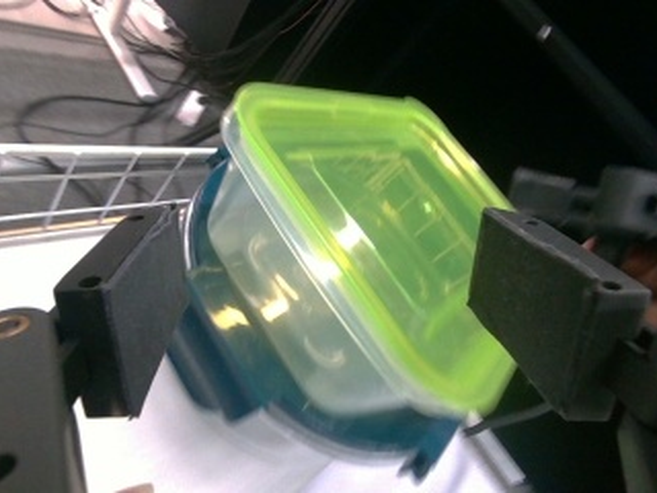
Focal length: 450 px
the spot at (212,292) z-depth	14.8 cm
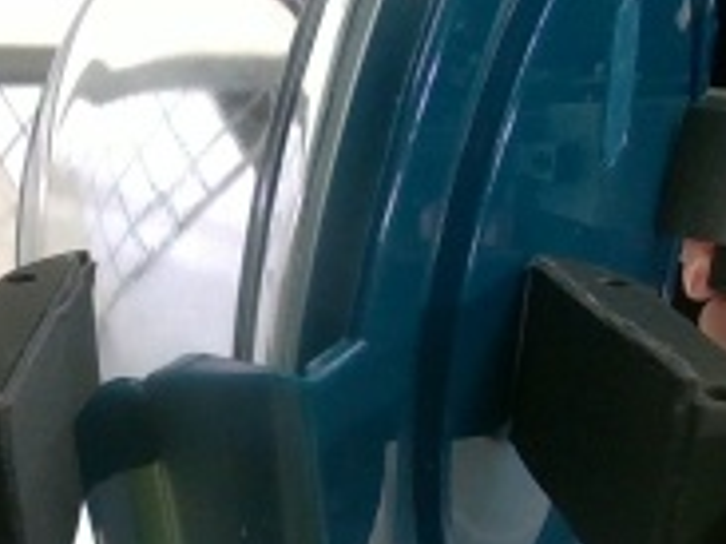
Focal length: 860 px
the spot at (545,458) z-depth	10.8 cm
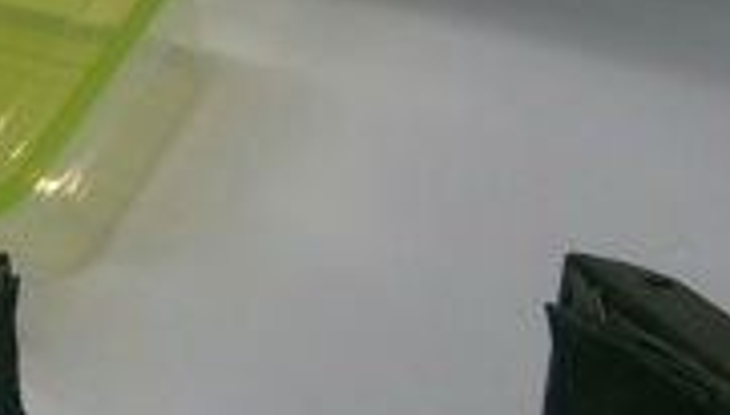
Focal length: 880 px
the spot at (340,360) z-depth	20.9 cm
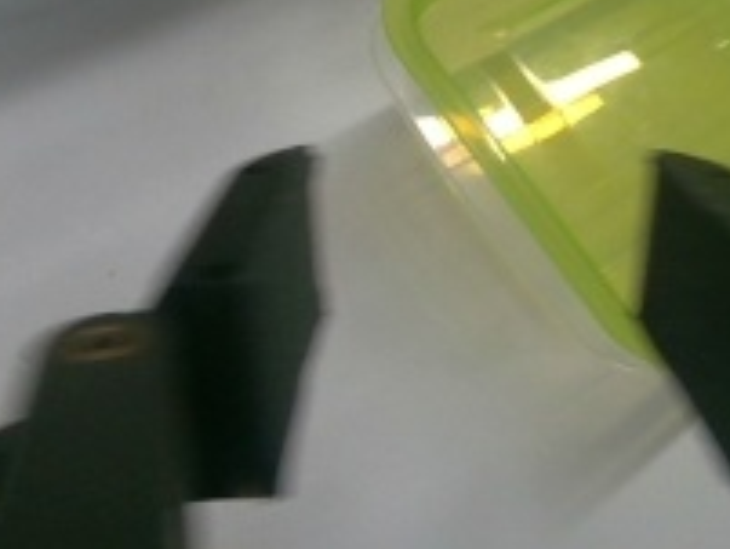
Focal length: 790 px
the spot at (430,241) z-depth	20.1 cm
